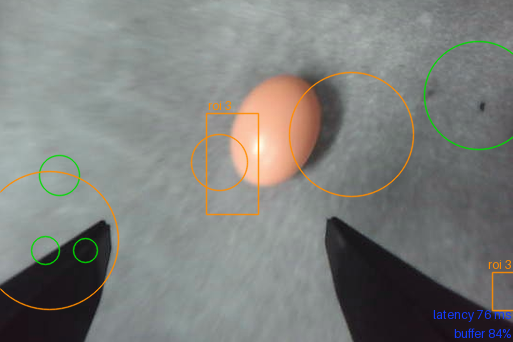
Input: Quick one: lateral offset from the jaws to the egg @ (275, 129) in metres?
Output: 0.027 m right or so.
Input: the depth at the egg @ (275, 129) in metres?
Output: I'd estimate 0.208 m.
